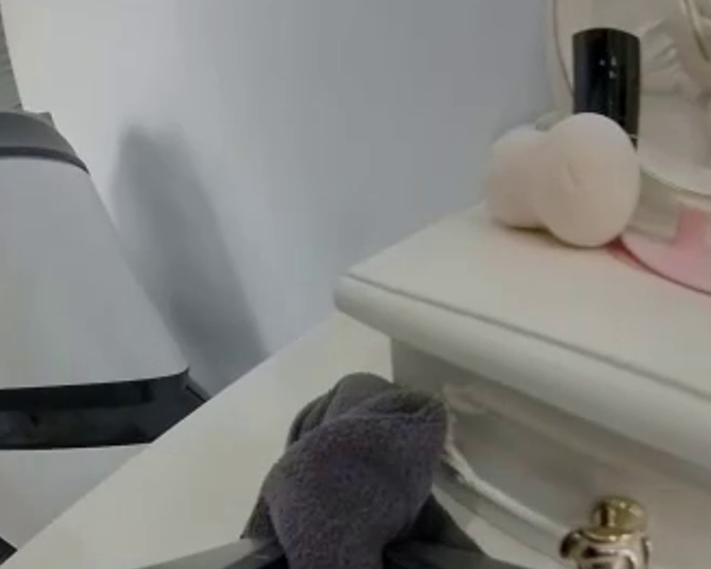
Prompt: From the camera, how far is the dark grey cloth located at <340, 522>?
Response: Around 2.8 inches.

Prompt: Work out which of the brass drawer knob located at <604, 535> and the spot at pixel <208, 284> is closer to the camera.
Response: The brass drawer knob located at <604, 535>.

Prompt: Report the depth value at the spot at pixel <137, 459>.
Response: Around 5.8 inches.

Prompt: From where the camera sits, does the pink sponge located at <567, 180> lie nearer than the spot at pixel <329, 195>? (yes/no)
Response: Yes.

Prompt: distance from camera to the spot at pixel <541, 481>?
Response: Around 2.9 inches.

